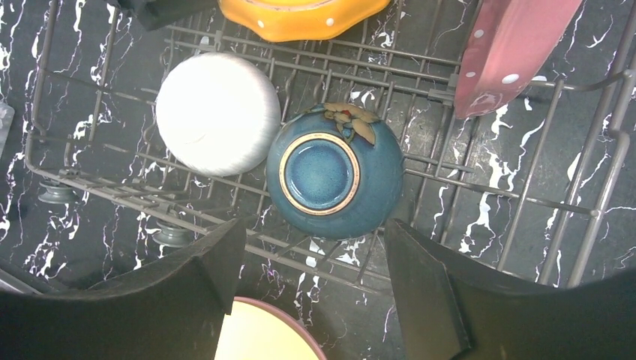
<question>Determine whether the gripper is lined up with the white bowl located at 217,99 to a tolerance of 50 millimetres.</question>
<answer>nope</answer>
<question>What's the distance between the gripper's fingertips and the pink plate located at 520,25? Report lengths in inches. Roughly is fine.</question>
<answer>5 inches</answer>
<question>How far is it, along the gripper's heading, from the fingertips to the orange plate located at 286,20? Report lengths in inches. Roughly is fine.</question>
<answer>7 inches</answer>
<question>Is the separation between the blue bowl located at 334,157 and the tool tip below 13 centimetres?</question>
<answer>yep</answer>
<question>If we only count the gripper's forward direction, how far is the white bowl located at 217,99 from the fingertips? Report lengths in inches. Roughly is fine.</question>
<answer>6 inches</answer>
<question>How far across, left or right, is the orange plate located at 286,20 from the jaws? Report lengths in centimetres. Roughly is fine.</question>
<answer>2 centimetres to the left</answer>
